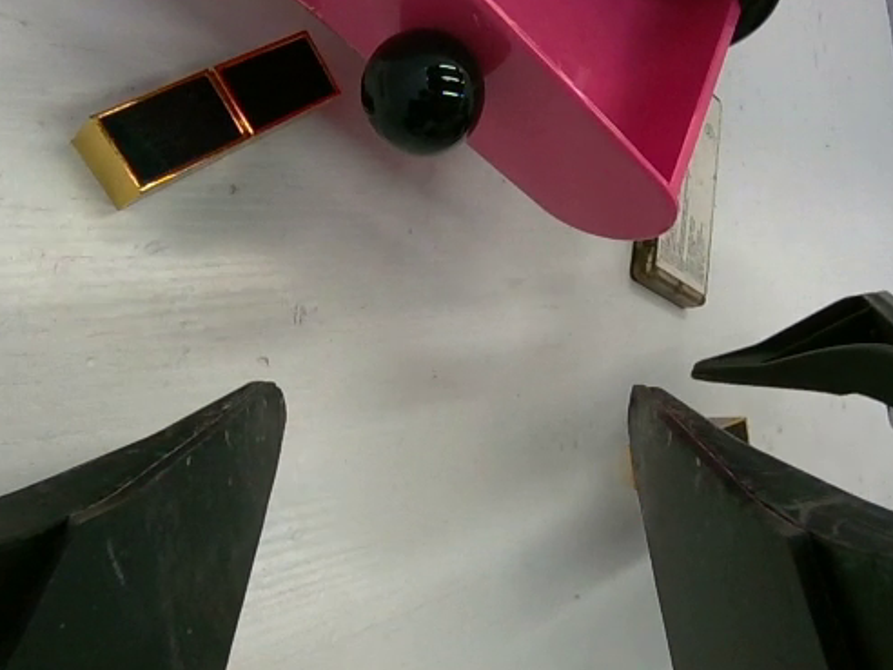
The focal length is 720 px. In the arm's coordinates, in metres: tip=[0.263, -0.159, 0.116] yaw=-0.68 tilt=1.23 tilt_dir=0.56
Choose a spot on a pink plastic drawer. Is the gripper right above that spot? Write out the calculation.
Pink plastic drawer: pixel (529, 6)
Going straight down, the gripper lands at: (245, 423)
Gap right in the picture ≈ 0.052 m
Gap up in the picture ≈ 0.133 m
Picture right, in the arm's axes = (cos(yaw), sin(yaw)) = (cos(-0.68), sin(-0.68)) = (0.778, -0.629)
Picture up, in the arm's axes = (-sin(yaw), cos(yaw)) = (0.629, 0.778)
Move = gap right * picture right + gap up * picture up = 0.052 * (0.778, -0.629) + 0.133 * (0.629, 0.778) = (0.124, 0.071) m
Goal = tip + move = (0.263, -0.159) + (0.124, 0.071) = (0.387, -0.088) m
Length of the move = sqrt(0.124^2 + 0.071^2) = 0.143 m
Lined up (within 0.02 m)? 0.143 >= 0.02, so no
